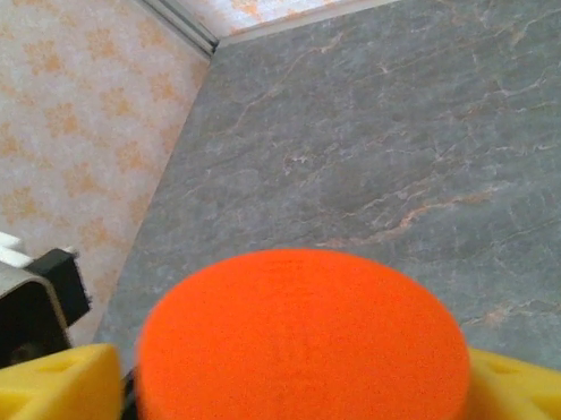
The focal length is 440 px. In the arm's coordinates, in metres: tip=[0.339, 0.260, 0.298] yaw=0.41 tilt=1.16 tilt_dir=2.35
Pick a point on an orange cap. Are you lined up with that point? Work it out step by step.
Orange cap: pixel (290, 361)
Spot straight below the gripper: (280, 366)
Error right in the picture ~ 0.019 m
Error up in the picture ~ -0.006 m
Picture right, in the arm's axes = (cos(yaw), sin(yaw)) = (cos(0.41), sin(0.41)) = (0.917, 0.399)
Picture up, in the arm's axes = (-sin(yaw), cos(yaw)) = (-0.399, 0.917)
Move = error right * picture right + error up * picture up = 0.019 * (0.917, 0.399) + (-0.006) * (-0.399, 0.917) = (0.020, 0.002) m
Goal = tip + move = (0.339, 0.260) + (0.020, 0.002) = (0.359, 0.262) m
Distance to move = sqrt(0.020**2 + 0.002**2) = 0.02010 m
Lined up (within 0.02 m)? 0.02010 >= 0.02, so no
